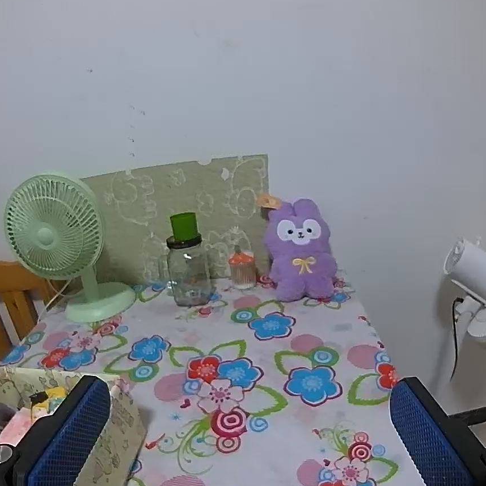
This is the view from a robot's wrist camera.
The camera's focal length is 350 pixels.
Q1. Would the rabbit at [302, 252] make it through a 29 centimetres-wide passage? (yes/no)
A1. Yes

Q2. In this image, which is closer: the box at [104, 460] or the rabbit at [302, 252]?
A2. Going with the box.

